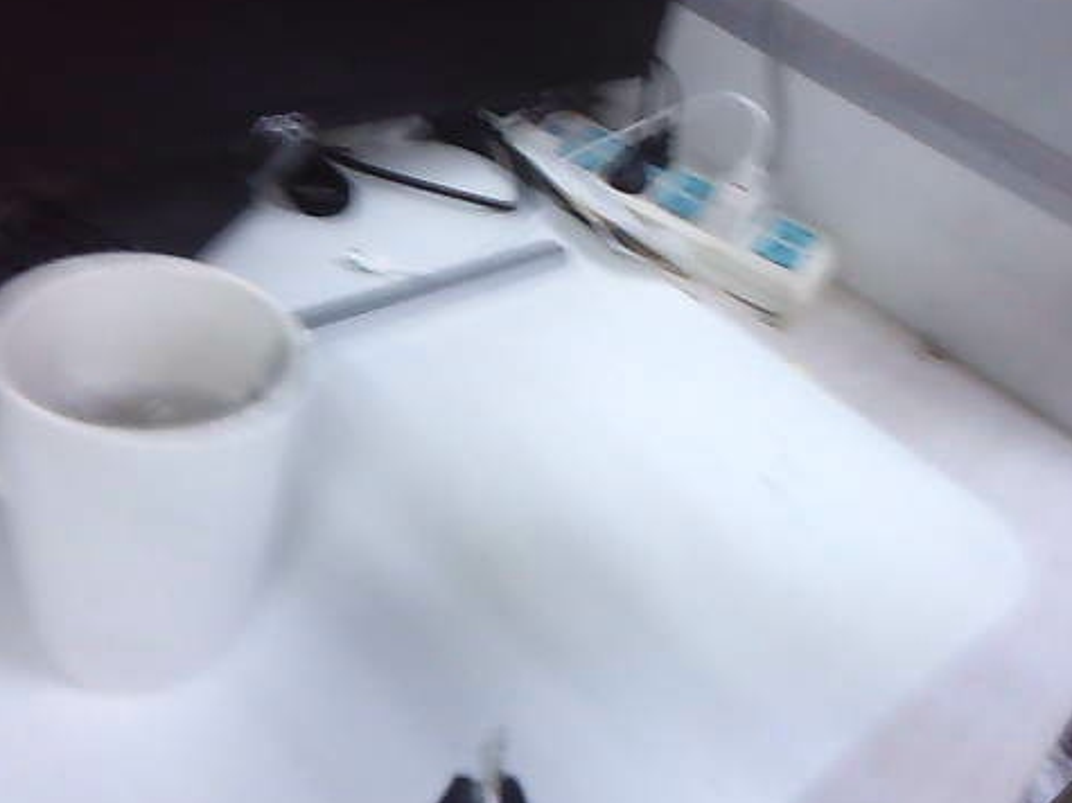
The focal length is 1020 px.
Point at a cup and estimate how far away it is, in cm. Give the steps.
Position in the image: (122, 389)
Edges: (61, 260), (241, 621)
Apparent size = sqrt((241 - 61)^2 + (621 - 260)^2) = 403 px
Real size ≈ 12.9 cm
Distance = focal length * real size / apparent size = 1020 * 12.9 / 403 = 32.7 cm
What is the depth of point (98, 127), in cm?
40.0
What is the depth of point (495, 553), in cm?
42.6
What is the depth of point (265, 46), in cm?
43.0
